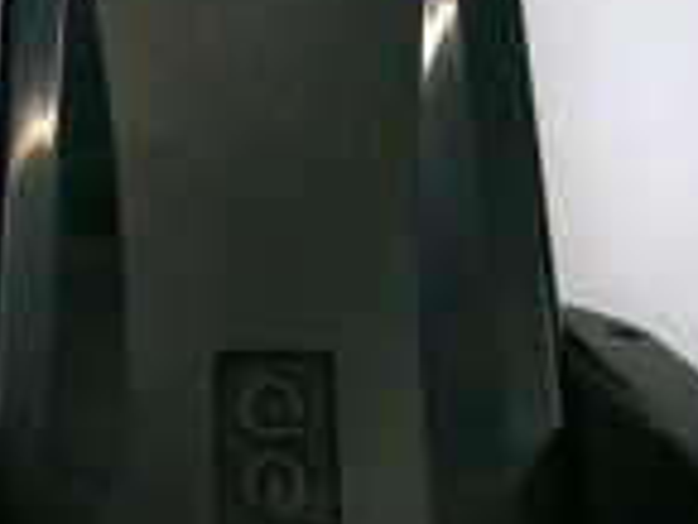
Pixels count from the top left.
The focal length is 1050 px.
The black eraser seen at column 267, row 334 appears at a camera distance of 80 mm.
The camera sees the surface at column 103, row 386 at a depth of 77 mm.
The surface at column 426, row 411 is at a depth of 80 mm.
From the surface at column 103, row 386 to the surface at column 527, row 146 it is 39 mm.
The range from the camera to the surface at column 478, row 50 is 91 mm.
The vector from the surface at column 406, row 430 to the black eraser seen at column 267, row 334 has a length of 13 mm.
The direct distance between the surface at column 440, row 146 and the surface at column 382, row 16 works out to 12 mm.
